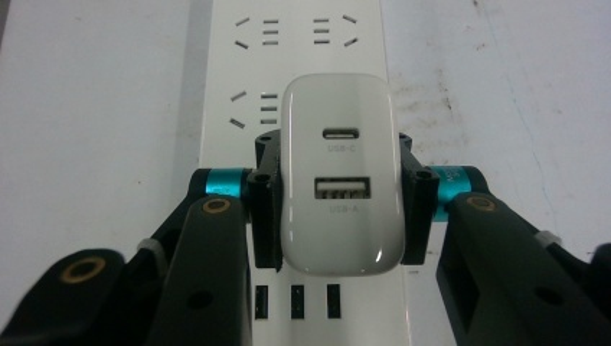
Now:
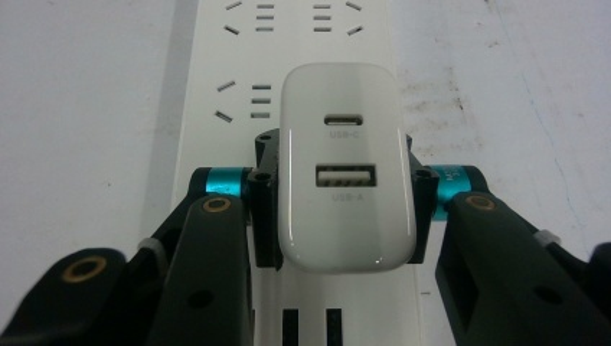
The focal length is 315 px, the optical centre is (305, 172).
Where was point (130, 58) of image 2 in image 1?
[150, 68]
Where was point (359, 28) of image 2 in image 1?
[355, 39]
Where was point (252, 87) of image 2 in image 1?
[261, 96]
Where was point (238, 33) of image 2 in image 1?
[247, 48]
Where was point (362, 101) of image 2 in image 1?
[358, 114]
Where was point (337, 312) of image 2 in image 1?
[335, 287]
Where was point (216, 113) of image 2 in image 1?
[231, 120]
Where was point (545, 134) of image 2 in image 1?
[526, 130]
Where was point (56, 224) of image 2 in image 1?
[96, 217]
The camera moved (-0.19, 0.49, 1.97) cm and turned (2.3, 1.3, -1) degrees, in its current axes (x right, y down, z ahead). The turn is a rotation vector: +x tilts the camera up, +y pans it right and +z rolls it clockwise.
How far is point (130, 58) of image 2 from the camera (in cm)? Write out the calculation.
In image 1: (150, 68)
Lens distortion: small
Without the rotation = (150, 68) rotated by (-2.3, -1.3, 1) degrees = (145, 78)
Parallax in y = 78 - 58 = 20 px
Pixels from centre = 78 - 172 = -94 px
Depth = (focal length * move down - pixels from centre * move ahead) / parallax = (315 * 0.49 - (-94) * 1.97) / 20 = (154.35 - (-185.18)) / 20 = 339.53 / 20 = 17.0 cm
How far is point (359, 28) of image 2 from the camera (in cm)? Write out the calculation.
In image 1: (355, 39)
Lens distortion: small
Without the rotation = (355, 39) rotated by (-2.3, -1.3, 1) degrees = (349, 55)
Parallax in y = 55 - 28 = 27 px
Pixels from centre = 55 - 172 = -117 px
Depth = (focal length * move down - pixels from centre * move ahead) / parallax = (315 * 0.49 - (-117) * 1.97) / 27 = (154.35 - (-230.49)) / 27 = 384.84 / 27 = 14.3 cm
